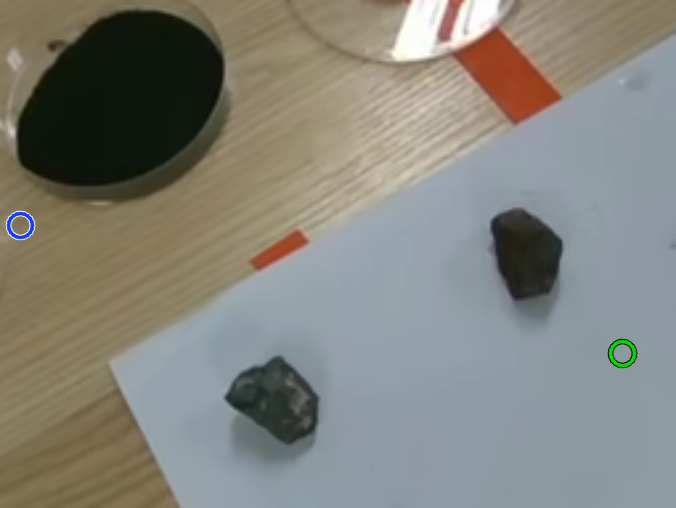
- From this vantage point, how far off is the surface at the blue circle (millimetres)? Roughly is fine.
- Around 336 millimetres
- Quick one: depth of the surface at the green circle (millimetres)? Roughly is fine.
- Around 300 millimetres
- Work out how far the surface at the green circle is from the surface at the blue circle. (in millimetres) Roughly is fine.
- Around 204 millimetres
